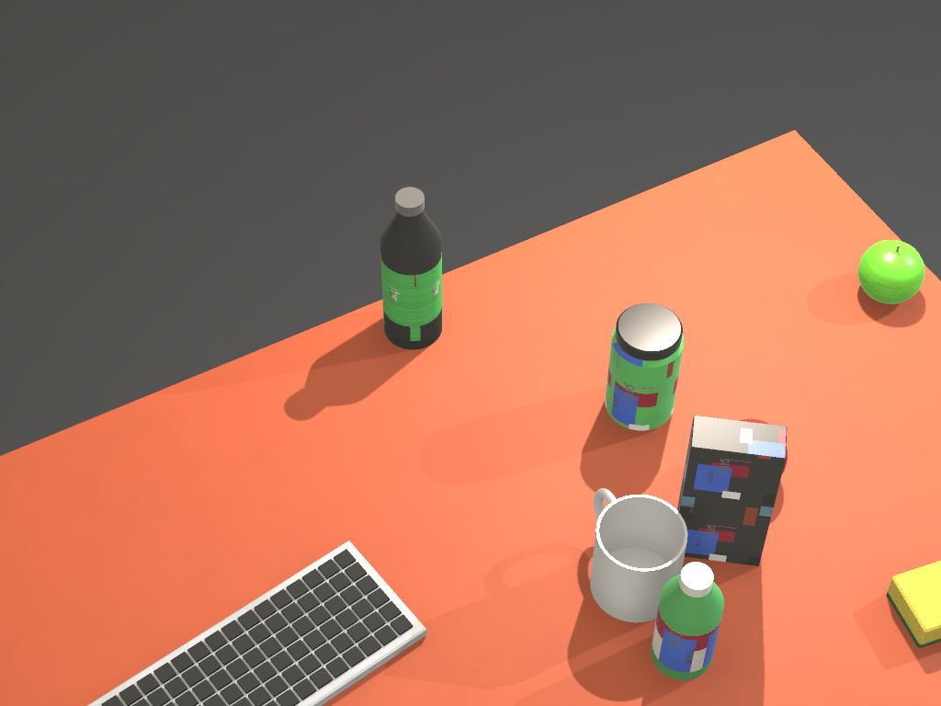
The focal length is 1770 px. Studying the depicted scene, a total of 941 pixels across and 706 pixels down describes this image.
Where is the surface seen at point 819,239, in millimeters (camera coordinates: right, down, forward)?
(407, -132, 2069)

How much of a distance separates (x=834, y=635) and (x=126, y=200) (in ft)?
5.556

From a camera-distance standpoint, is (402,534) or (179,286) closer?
(402,534)

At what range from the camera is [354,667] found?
169.2cm

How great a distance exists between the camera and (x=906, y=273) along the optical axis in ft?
6.423

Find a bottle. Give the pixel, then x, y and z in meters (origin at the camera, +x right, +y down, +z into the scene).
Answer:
(687, 623), at (0.199, 0.248, 1.626)

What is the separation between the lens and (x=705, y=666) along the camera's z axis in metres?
1.696

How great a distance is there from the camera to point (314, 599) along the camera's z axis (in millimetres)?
1736

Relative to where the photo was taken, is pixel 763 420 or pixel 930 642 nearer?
pixel 930 642

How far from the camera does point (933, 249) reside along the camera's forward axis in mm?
2978

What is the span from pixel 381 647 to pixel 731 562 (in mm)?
364

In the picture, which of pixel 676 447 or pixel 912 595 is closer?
pixel 912 595

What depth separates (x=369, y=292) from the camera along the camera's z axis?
9.535 ft

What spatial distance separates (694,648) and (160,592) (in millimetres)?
528

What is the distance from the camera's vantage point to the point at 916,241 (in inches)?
117.69

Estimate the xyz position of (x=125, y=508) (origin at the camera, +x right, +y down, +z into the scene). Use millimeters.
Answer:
(-355, 160, 1822)

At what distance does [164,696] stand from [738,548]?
1.895ft

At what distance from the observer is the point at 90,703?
166.8 cm
